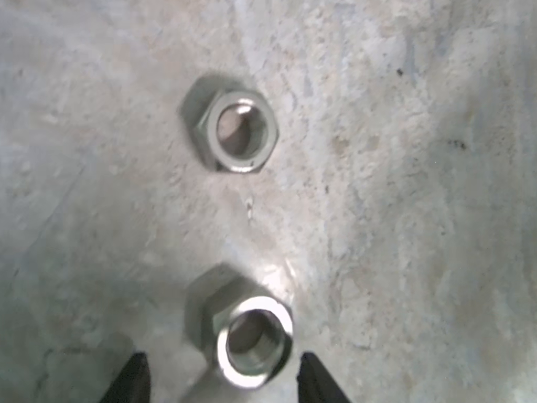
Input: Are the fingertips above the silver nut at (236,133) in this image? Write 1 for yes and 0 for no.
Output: 0.
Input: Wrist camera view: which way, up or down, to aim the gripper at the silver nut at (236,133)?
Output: Shift up.
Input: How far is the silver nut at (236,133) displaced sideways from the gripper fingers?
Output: For the silver nut at (236,133): 0.5cm right.
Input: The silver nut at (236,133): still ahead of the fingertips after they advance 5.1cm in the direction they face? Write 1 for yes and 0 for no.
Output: 0
